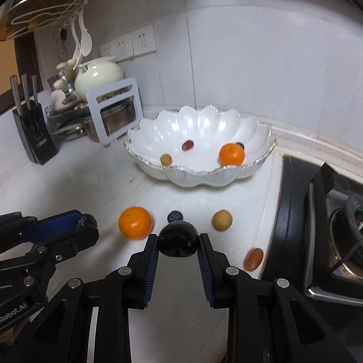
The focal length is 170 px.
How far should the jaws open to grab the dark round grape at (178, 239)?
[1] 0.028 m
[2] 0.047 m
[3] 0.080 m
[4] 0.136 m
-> [1] 0.028 m
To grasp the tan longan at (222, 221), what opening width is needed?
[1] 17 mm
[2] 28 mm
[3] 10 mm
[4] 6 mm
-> [2] 28 mm
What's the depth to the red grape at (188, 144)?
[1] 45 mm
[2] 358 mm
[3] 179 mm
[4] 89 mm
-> [2] 358 mm
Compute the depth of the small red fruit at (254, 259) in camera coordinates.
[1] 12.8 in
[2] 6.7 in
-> [2] 6.7 in
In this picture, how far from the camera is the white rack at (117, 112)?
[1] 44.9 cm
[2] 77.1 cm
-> [1] 44.9 cm
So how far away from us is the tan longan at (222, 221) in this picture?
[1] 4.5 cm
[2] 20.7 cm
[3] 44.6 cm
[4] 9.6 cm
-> [2] 20.7 cm
